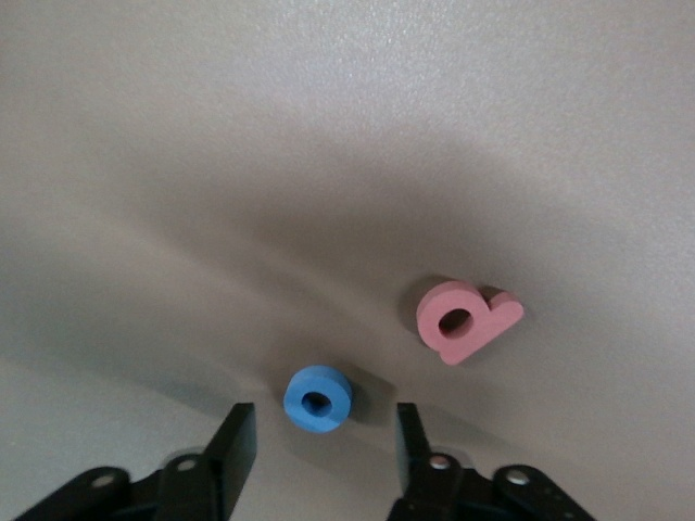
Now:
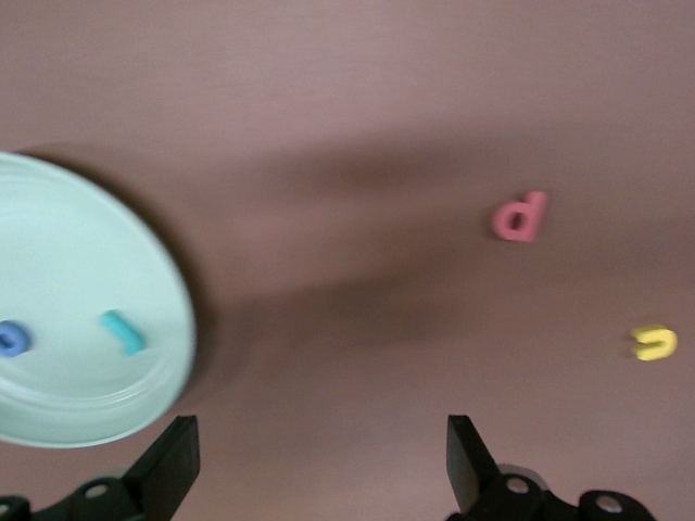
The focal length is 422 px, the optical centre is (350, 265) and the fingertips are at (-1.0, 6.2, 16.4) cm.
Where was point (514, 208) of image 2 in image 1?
[468, 305]
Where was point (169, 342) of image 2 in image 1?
out of view
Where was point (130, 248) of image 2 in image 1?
out of view
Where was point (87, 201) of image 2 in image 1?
out of view
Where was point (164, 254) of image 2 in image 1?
out of view
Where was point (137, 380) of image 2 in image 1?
out of view
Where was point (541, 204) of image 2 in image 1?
[505, 323]
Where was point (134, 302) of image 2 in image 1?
out of view
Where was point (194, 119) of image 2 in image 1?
out of view
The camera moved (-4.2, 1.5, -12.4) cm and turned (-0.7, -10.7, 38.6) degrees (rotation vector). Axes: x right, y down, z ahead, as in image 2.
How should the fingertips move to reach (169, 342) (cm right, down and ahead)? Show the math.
In image 1: out of view, so can't triangulate
Estimated depth ≈ 27.1 cm
Right of the camera = (x − centre x) × depth ÷ focal length = (169 − 350) × 27.1 ÷ 422 = -11.6 cm
Down from the camera = (y − centre y) × depth ÷ focal length = (342 − 265) × 27.1 ÷ 422 = 4.9 cm
From the fingertips = (right, down, depth) − fingertips = (-11.6, 4.9, 27.1) − (-1.0, 6.2, 16.4) = (-10.6, -1.3, 10.7) cm
Between the fingers? no
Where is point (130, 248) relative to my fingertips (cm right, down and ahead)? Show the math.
In image 1: out of view, so can't triangulate
Estimated depth ≈ 25.5 cm
Right of the camera = (x − centre x) × depth ÷ focal length = (130 − 350) × 25.5 ÷ 422 = -13.3 cm
Down from the camera = (y − centre y) × depth ÷ focal length = (248 − 265) × 25.5 ÷ 422 = -1.0 cm
From the fingertips = (right, down, depth) − fingertips = (-13.3, -1.0, 25.5) − (-1.0, 6.2, 16.4) = (-12.3, -7.2, 9.1) cm
Between the fingers? no
